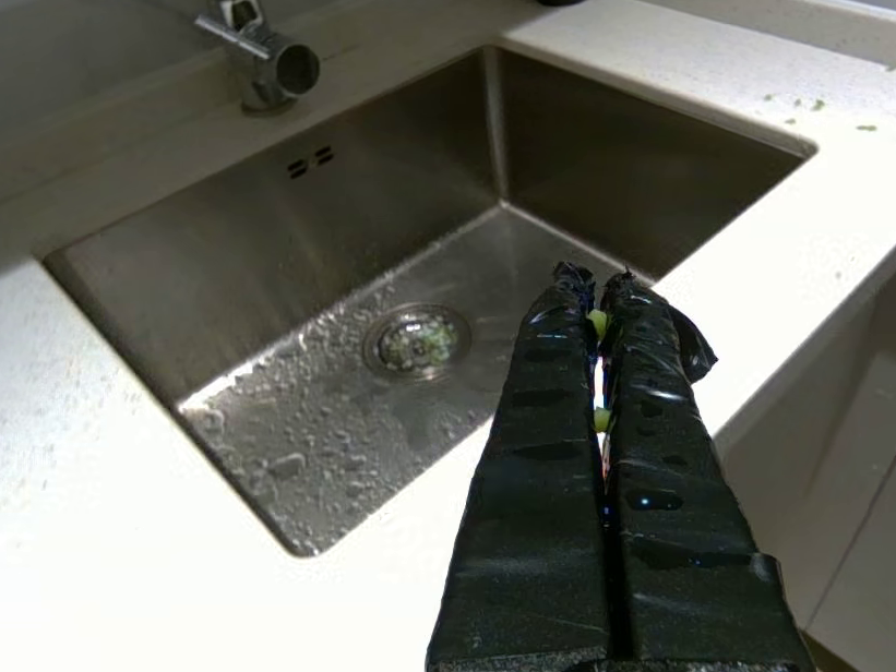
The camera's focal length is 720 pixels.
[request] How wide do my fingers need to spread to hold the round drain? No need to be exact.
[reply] about 11 cm
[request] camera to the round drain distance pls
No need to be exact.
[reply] about 76 cm
